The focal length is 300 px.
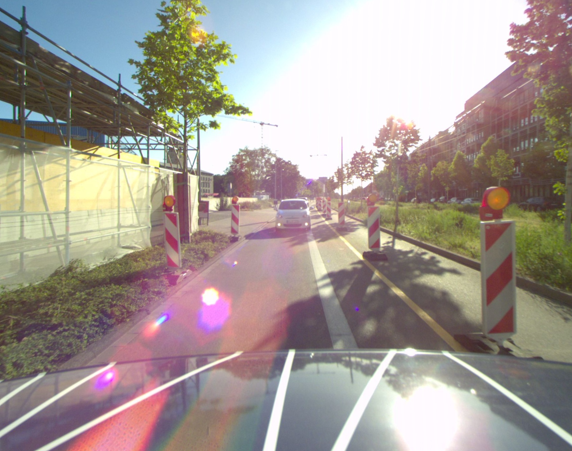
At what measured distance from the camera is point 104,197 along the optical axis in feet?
18.9

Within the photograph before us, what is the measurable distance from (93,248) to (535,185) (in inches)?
2399

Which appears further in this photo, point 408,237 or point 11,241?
point 408,237

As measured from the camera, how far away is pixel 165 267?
5556mm

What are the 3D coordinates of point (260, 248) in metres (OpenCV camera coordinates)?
(-0.82, 0.73, 10.09)

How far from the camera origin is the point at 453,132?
7216 centimetres

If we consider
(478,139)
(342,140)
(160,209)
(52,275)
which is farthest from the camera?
(478,139)

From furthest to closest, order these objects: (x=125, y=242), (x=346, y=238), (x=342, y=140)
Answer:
(x=342, y=140) > (x=346, y=238) > (x=125, y=242)

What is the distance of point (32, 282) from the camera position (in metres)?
4.59

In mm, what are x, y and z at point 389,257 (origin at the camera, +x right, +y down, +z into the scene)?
(2762, 832, 7904)

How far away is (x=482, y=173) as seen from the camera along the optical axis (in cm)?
4292

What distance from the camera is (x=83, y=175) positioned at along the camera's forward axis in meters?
5.16

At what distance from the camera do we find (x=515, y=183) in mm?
50807

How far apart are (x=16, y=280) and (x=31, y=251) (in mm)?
495

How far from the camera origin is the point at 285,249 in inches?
379

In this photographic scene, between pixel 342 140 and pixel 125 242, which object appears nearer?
pixel 125 242

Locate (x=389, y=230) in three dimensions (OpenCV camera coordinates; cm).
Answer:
(450, 19, 1286)

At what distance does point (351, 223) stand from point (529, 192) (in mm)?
48670

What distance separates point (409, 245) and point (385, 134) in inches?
294

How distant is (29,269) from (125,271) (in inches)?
62.3

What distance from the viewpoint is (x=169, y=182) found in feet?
28.2

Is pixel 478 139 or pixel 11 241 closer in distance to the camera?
pixel 11 241

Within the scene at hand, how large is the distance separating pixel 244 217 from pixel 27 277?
60.1 ft
